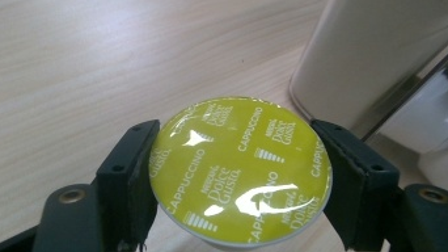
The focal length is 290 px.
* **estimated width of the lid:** 5 centimetres
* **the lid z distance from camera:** 8 centimetres
